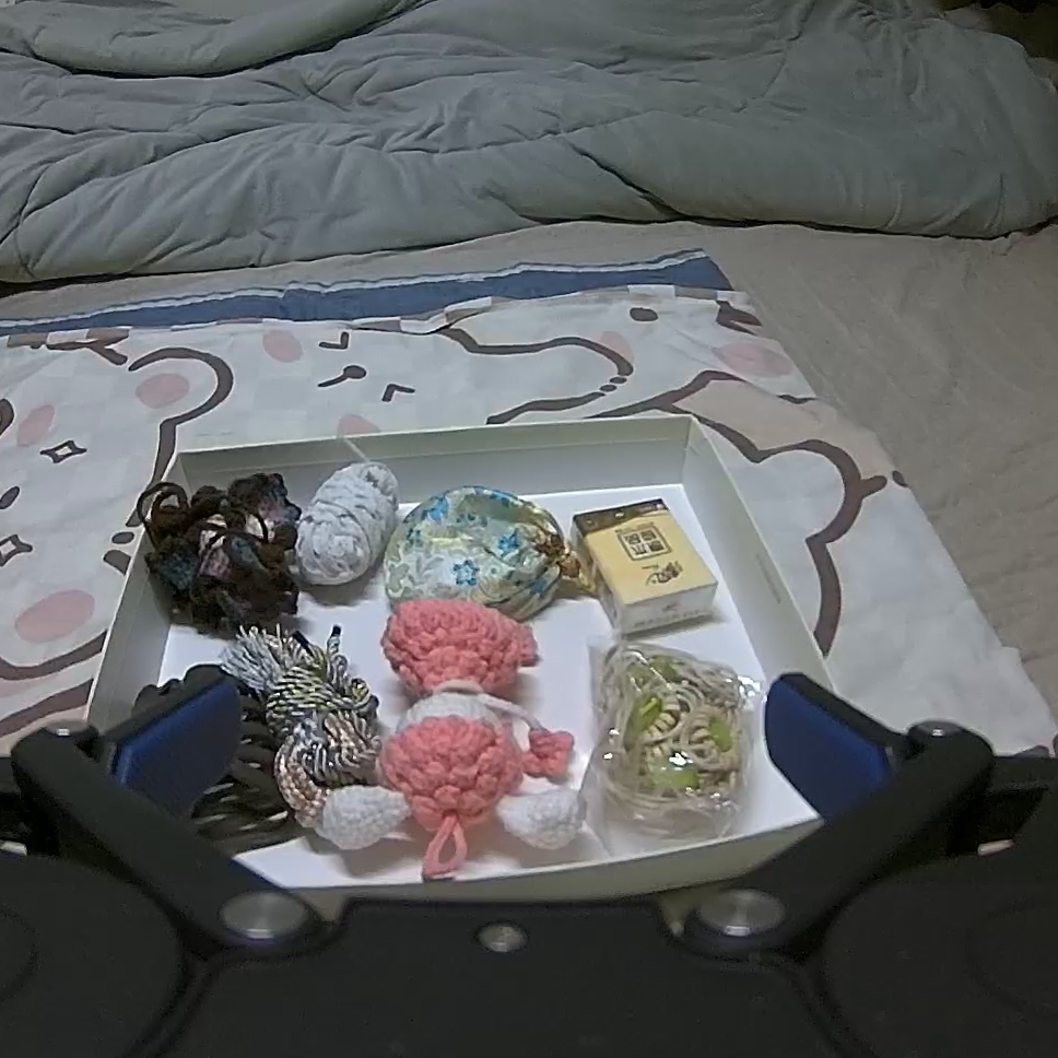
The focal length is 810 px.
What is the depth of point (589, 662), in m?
0.391
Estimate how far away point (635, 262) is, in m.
0.782
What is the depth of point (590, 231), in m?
0.848
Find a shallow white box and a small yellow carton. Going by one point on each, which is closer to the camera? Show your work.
Shallow white box: pixel (574, 468), depth ≈ 49.3 cm
Small yellow carton: pixel (646, 572), depth ≈ 40.5 cm
Comparison: 40.5 < 49.3
Closer to the camera: small yellow carton
